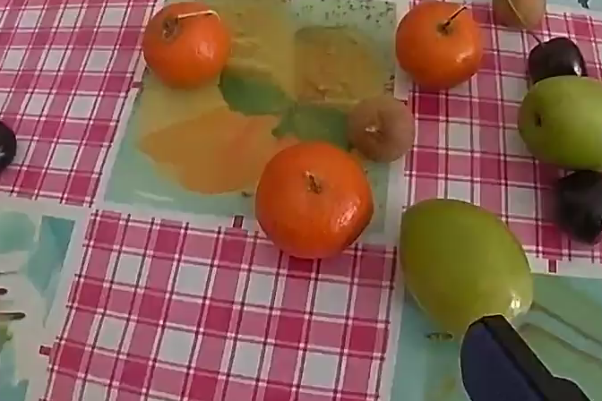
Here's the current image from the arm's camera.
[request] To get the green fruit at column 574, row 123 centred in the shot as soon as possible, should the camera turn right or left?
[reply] right
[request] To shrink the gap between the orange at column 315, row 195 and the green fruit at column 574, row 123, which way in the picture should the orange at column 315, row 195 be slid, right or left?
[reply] right
